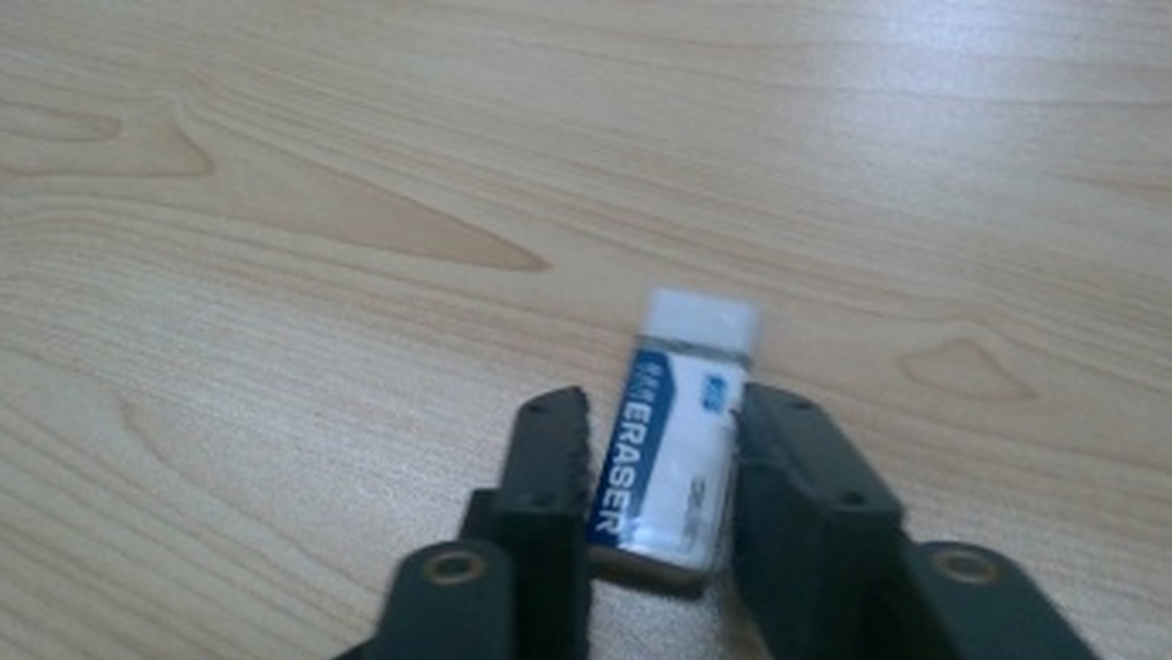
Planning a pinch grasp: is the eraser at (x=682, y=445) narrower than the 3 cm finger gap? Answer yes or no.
Yes
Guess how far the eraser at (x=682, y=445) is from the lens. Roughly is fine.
Depth: 9 cm.
